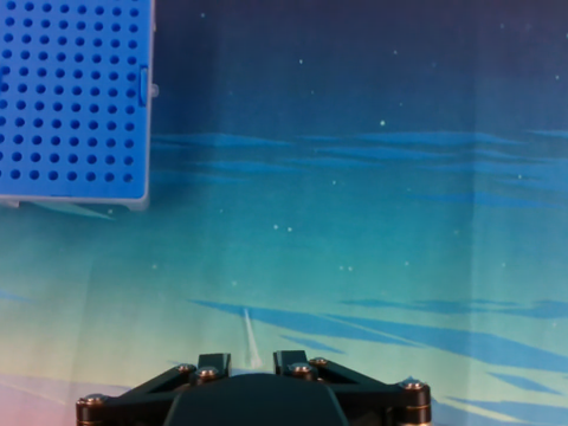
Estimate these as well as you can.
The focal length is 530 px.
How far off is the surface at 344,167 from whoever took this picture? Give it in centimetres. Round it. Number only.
33
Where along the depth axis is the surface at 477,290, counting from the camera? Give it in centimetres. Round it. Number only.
33
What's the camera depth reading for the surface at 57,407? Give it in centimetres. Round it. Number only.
28
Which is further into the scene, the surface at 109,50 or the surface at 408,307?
surface at 408,307
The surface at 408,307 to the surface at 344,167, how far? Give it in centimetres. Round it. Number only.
9
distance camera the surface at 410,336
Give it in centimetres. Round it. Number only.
32
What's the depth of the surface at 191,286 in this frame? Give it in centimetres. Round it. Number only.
30
